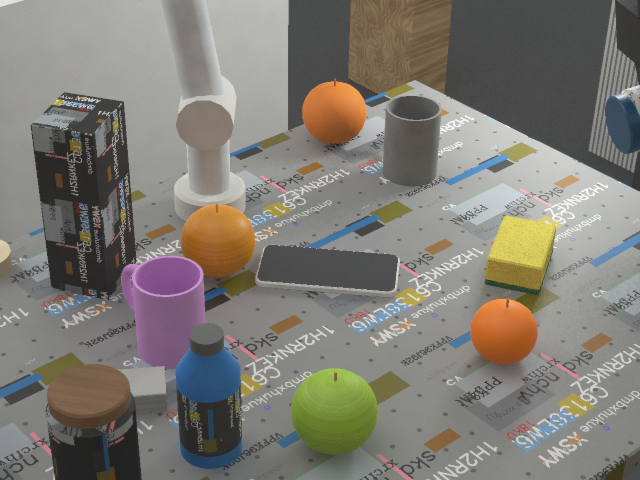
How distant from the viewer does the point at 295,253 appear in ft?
4.605

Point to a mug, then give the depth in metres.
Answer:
[164,312], 1.204 metres

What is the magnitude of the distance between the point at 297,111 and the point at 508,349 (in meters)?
1.957

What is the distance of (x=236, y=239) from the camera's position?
1335 mm

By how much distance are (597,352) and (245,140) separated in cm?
91.9

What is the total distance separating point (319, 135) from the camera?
160.2cm

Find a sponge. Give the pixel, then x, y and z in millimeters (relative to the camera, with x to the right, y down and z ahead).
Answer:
[520, 255], at (220, 17, 1358)

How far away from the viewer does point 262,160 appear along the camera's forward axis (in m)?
1.593

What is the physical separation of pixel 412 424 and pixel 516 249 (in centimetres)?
28.0

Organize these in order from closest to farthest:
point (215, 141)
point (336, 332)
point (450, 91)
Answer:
point (336, 332) < point (215, 141) < point (450, 91)

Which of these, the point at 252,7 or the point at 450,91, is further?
the point at 450,91

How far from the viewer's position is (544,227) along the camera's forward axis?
140.5 cm

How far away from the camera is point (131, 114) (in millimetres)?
1864

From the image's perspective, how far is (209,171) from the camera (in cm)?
143.5

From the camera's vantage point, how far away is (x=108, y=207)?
1.292 meters

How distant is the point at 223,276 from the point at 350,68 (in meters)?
1.956

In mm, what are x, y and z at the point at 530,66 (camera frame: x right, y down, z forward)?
(572, -472, 3356)

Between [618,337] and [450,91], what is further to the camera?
[450,91]

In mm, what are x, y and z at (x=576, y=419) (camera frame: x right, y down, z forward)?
(248, 173, 1192)
